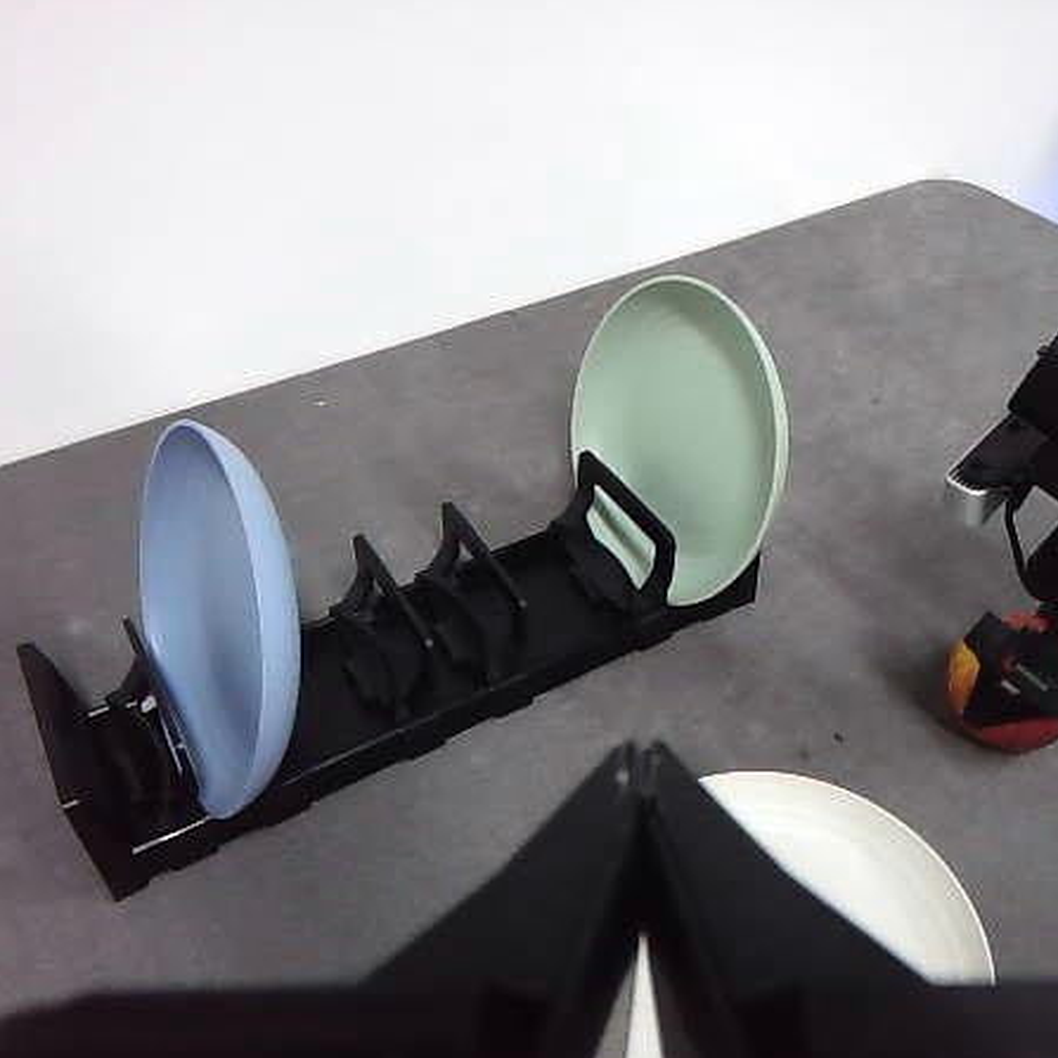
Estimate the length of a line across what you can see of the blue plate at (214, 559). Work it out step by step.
Actual span ≈ 18.6 cm
Edges: (194, 422), (245, 804)
Apparent span = √((245 − 194)² + (804 − 422)²) = 385 px
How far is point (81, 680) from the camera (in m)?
0.645
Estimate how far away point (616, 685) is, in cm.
64.7
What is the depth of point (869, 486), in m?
0.785
